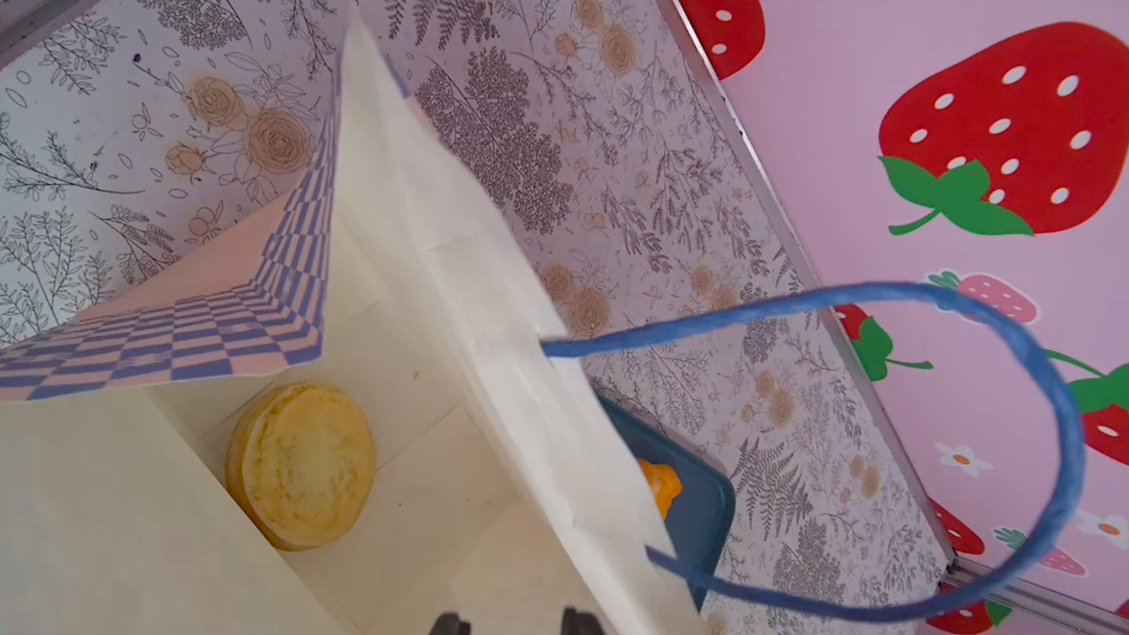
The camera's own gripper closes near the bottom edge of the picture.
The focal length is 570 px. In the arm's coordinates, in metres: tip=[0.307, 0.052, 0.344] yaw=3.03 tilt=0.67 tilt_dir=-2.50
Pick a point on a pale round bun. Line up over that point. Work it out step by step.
Pale round bun: at (303, 442)
Going straight down, the gripper lands at: (287, 391)
Offset right in the image ≈ 0.007 m
Offset up in the image ≈ -0.026 m
Image right, in the arm's axes = (cos(yaw), sin(yaw)) = (cos(3.03), sin(3.03)) = (-0.994, 0.111)
Image up, in the arm's axes = (-sin(yaw), cos(yaw)) = (-0.111, -0.994)
Move = offset right · image right + offset up · image up = 0.007 · (-0.994, 0.111) + (-0.026) · (-0.111, -0.994) = (-0.004, 0.027) m
New position = tip + move = (0.307, 0.052) + (-0.004, 0.027) = (0.303, 0.079) m
Distance to move = √((-0.004)² + 0.027²) = 0.027 m
Lined up before moving (within 0.02 m)? 0.027 ≥ 0.02, so no
